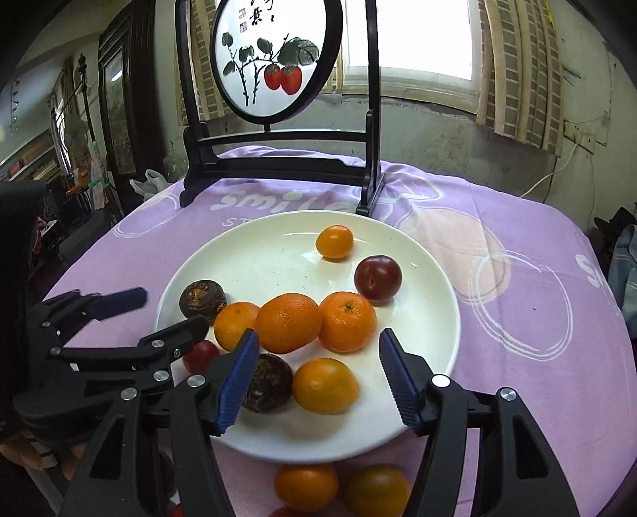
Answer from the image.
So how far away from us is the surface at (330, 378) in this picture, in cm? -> Roughly 13.1 centimeters
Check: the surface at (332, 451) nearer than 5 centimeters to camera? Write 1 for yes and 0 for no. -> 0
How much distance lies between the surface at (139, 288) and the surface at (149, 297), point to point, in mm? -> Roughly 84 millimeters
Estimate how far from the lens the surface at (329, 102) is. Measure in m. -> Roughly 0.804 meters
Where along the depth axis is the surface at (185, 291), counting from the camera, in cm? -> Roughly 19.3 centimeters
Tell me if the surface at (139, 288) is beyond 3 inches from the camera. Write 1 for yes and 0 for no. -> 1
